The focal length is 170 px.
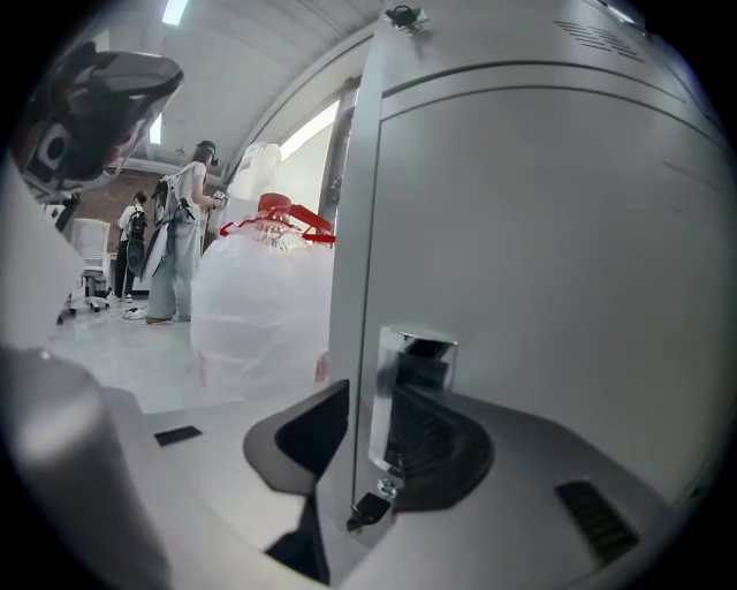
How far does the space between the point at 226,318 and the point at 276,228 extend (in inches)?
6.41

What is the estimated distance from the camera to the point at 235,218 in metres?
0.828

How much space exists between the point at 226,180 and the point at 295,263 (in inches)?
185.67

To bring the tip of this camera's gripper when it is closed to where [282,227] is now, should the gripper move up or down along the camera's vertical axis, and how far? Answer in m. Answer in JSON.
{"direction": "up", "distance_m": 0.170}

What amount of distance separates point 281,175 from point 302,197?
841 millimetres

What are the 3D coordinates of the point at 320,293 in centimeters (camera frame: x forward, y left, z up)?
(26.3, 7.6, 0.4)

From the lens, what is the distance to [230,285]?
0.197m

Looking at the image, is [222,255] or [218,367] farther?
[222,255]

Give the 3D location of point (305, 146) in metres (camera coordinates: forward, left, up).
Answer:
(1.573, 0.737, 1.708)

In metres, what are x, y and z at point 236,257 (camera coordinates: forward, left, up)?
(0.208, 0.188, 0.054)

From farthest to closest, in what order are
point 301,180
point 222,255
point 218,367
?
1. point 301,180
2. point 222,255
3. point 218,367

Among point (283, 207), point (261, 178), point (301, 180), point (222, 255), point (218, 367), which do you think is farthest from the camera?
point (301, 180)

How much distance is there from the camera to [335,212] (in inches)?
49.26

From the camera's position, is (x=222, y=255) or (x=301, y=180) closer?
(x=222, y=255)

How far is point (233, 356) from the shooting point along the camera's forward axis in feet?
0.630

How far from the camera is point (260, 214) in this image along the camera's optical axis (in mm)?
263

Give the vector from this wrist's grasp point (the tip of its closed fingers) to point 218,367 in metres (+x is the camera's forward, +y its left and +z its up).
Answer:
(0.075, 0.199, -0.044)

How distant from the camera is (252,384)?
19.9 centimetres

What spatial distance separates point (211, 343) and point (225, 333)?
0.028 m

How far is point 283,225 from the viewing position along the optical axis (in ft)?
0.905

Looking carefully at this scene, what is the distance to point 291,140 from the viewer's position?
1858 mm

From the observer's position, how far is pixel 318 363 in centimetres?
25.1

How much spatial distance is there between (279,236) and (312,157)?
1.838 metres

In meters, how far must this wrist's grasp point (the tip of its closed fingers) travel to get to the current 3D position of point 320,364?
0.171

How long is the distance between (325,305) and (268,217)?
187 mm
